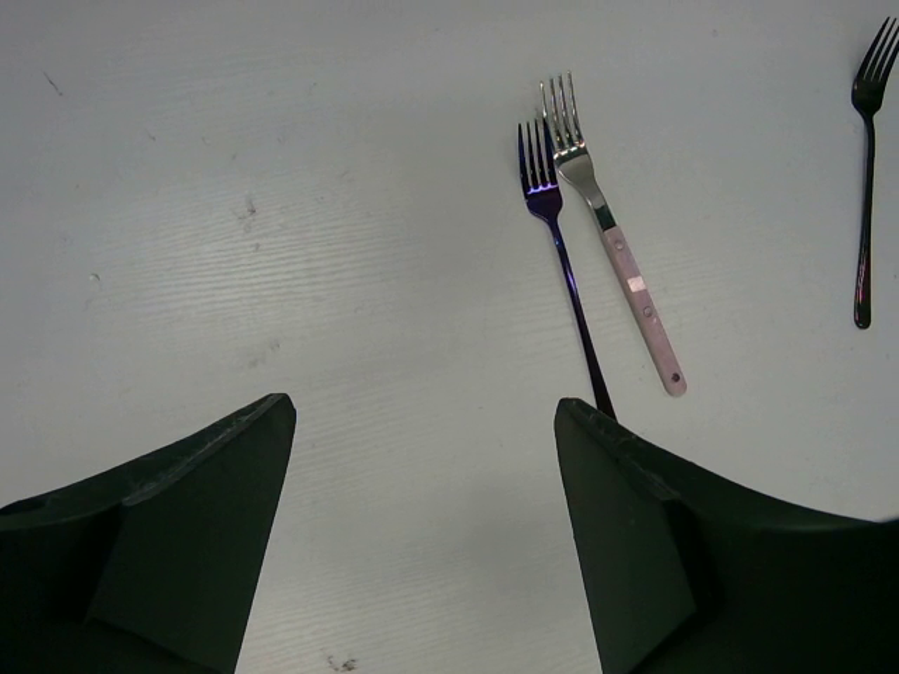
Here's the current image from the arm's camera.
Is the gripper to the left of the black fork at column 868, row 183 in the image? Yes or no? yes
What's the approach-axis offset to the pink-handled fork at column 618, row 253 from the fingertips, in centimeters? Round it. I'd say 18cm.
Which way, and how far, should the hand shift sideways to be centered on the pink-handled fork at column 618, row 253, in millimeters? 114mm to the right, roughly.
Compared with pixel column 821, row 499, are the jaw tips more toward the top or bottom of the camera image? The jaw tips are closer to the top edge than pixel column 821, row 499.
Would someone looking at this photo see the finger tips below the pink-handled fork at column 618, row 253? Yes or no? Yes.
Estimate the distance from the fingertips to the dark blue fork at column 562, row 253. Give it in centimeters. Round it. The gap is 22cm.
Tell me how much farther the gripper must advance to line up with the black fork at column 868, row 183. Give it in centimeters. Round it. Around 25cm to go.
